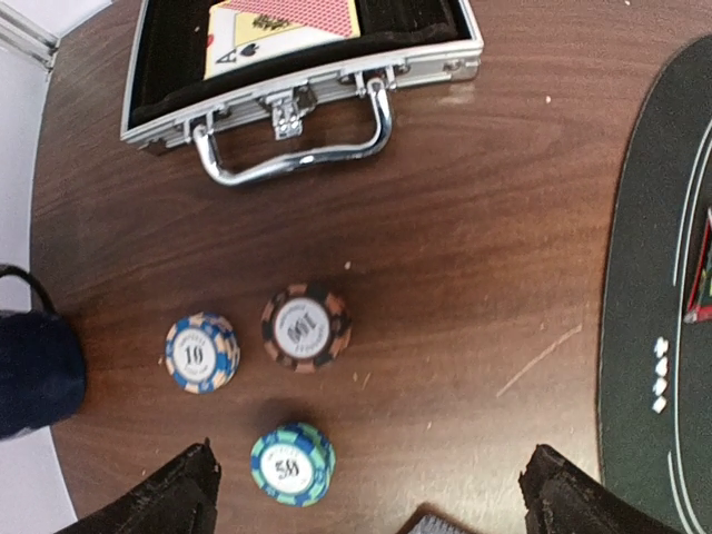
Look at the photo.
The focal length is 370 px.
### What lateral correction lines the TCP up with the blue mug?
Left by 20.4 centimeters

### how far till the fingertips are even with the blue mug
6.5 centimeters

